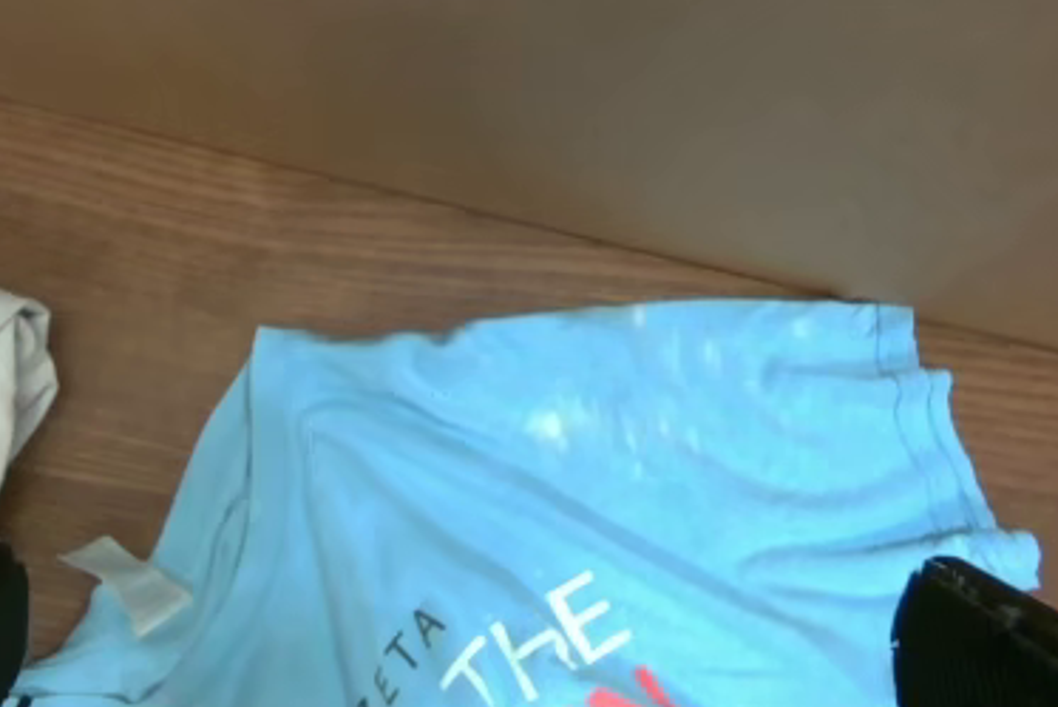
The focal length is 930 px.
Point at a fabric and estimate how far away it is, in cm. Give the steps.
Pixel: (551, 532)
Edge pixels: (163, 536), (1025, 536)
Apparent size = 1025 - 163 = 862 px
Actual size ≈ 39.0 cm
Distance = focal length × actual size / apparent size = 930 × 39.0 / 862 = 42.1 cm
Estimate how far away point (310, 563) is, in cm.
38.4
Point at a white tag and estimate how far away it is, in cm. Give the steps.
Pixel: (146, 589)
Edge pixels: (92, 542), (168, 618)
Apparent size = √((168 - 92)² + (618 - 542)²) = 107 px
Actual size ≈ 4.6 cm
Distance = focal length × actual size / apparent size = 930 × 4.6 / 107 = 40.0 cm
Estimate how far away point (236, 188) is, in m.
0.451
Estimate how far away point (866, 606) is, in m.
0.411
